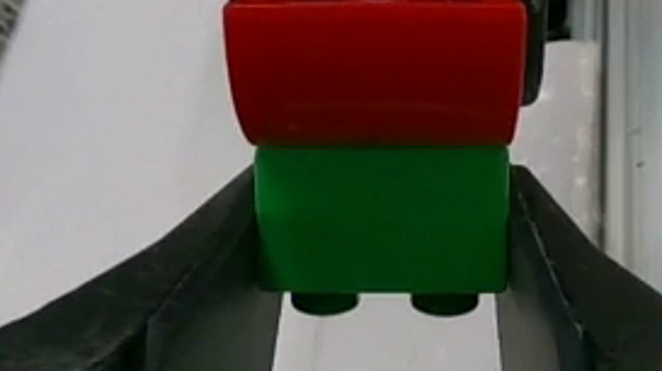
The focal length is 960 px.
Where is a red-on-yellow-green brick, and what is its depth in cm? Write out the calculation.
Pixel: (369, 219)
Endpoints: (258, 220), (505, 220)
Apparent size = 505 − 258 = 247 px
Physical size ≈ 3.1 cm
Depth = focal length × physical size ÷ apparent size = 960 × 3.1 ÷ 247 = 12.0 cm
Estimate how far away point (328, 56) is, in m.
0.111
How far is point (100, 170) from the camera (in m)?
0.644
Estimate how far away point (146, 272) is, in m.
0.097
